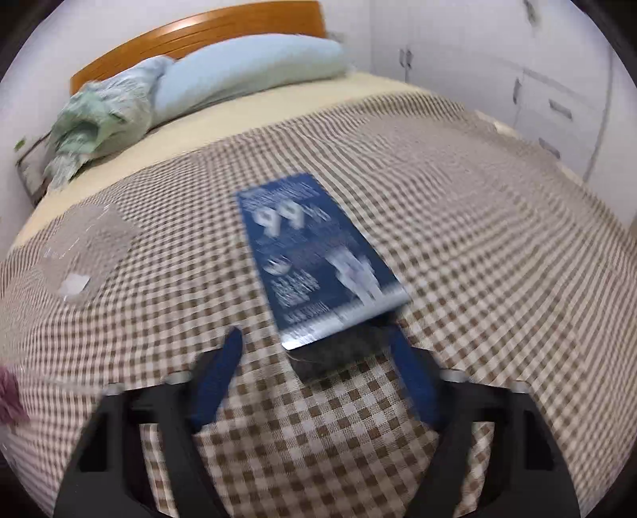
Q1. the depth at the dark blue box at column 314, row 255?
A1. Maybe 124 mm.

Q2. Order point column 379, row 160 and point column 144, row 274 by distance to the camera: which is closest?
A2. Point column 144, row 274, I think.

Q3. What's the z-distance of point column 415, row 69 from the camera?
A3. I'd say 1095 mm.

Q4. Could you check which is nearer to the camera, point column 145, row 326 or point column 341, row 142?
A4. Should be point column 145, row 326.

